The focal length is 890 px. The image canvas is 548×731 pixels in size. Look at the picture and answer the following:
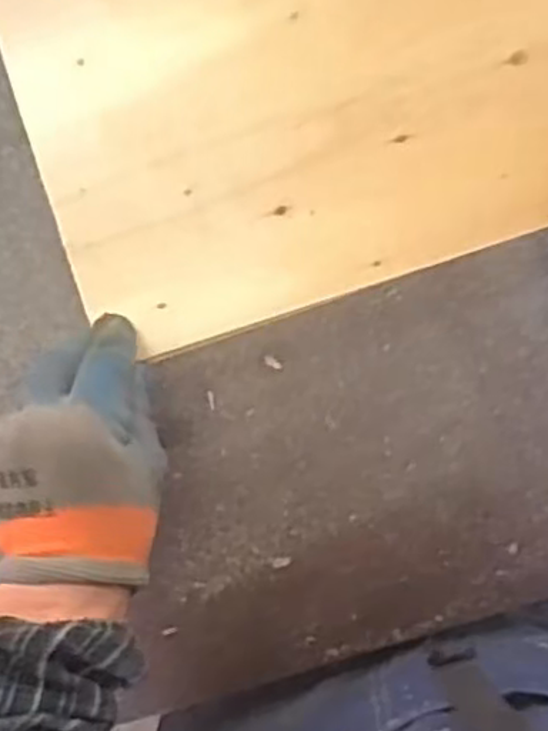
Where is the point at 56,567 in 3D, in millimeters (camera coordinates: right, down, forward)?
(-103, 96, 423)

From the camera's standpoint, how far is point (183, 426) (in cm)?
52.9

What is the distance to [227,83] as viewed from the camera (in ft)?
1.61

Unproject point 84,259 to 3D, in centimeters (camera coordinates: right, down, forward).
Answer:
(-10.5, -5.9, 49.8)

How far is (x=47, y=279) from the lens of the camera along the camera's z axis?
1.734ft

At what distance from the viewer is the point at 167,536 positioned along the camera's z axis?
21.23 inches

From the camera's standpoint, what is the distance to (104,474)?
420 millimetres

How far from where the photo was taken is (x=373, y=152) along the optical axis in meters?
0.48

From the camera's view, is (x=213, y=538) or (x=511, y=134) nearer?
(x=511, y=134)

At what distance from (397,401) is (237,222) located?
14.1 cm

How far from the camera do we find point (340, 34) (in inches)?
18.94

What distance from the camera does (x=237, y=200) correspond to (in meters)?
0.49

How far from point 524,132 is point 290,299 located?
15.6 cm

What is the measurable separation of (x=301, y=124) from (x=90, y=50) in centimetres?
12.6

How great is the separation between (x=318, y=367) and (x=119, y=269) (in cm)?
12.8

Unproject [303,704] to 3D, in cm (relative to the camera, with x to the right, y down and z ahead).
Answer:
(1.8, 20.4, 53.0)

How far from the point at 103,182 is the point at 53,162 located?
0.03 metres

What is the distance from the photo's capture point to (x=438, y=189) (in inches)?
19.00

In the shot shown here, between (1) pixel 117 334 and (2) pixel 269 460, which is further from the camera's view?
(2) pixel 269 460

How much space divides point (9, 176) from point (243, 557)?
0.27 m
